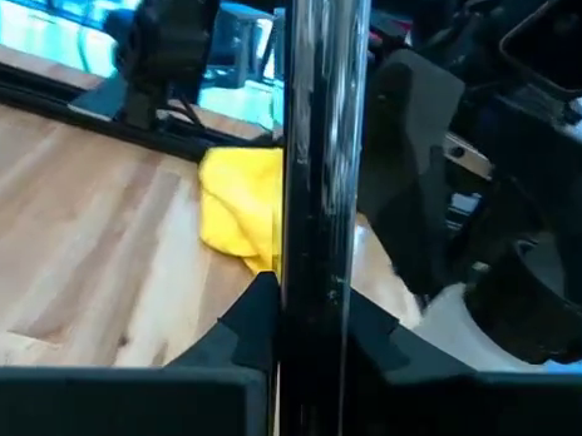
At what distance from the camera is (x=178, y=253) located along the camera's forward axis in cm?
40.9

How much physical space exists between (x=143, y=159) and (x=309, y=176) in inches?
19.47

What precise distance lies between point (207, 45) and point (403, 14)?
0.281 meters

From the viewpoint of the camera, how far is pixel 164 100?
1.630ft

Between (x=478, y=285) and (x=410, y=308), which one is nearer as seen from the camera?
(x=478, y=285)

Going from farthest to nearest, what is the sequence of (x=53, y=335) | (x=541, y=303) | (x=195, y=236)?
(x=195, y=236), (x=53, y=335), (x=541, y=303)

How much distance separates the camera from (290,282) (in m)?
0.076

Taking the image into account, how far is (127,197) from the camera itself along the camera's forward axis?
0.448 metres

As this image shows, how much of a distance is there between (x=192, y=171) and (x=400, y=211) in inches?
16.68

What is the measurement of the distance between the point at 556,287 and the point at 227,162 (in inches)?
13.60

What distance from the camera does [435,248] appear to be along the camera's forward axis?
155 millimetres

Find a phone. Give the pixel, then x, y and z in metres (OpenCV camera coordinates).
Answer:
(319, 169), at (0.005, -0.008, 0.072)

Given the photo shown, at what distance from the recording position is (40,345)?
0.908 feet

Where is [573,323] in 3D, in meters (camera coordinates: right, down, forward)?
(0.098, 0.037, 0.147)

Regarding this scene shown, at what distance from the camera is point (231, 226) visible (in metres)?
0.414

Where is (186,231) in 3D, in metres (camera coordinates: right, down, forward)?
(-0.116, 0.015, 0.442)

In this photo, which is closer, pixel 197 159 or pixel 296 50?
pixel 296 50

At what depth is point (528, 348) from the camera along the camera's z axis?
0.502ft

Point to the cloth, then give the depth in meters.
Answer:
(241, 218), 0.405 meters
